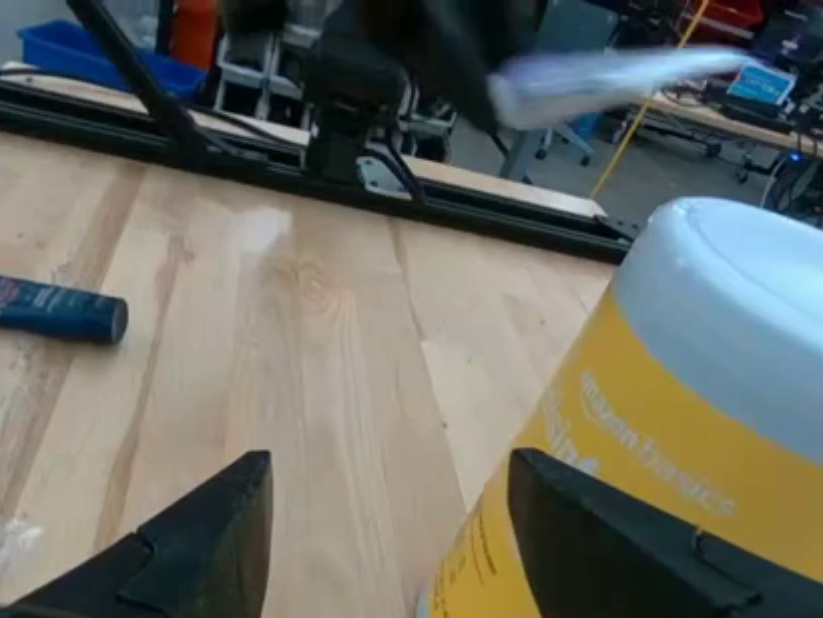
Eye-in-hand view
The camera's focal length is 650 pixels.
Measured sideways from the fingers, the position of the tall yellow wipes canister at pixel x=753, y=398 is 9.5 centimetres right.
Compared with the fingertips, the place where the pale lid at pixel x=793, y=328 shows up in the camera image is higher.
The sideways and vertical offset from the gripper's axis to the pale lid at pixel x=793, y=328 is 10.1 centimetres right and 0.9 centimetres up.
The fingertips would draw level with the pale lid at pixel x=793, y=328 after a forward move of 5.2 centimetres.
